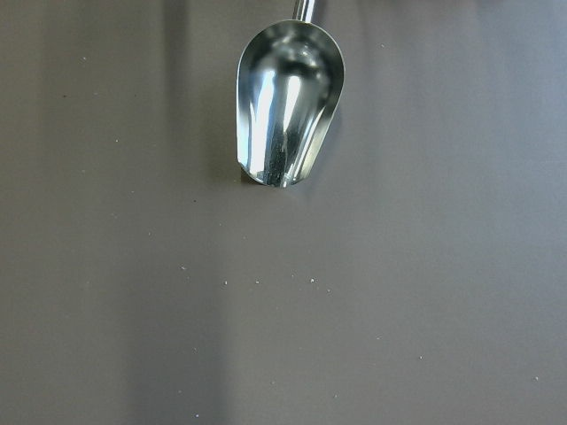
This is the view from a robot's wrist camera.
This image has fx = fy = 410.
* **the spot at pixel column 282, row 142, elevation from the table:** 2 centimeters
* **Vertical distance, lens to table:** 39 centimeters
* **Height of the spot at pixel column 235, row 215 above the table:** 0 centimeters
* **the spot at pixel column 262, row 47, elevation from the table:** 4 centimeters
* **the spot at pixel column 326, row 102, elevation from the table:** 3 centimeters
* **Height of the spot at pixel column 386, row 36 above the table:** 0 centimeters
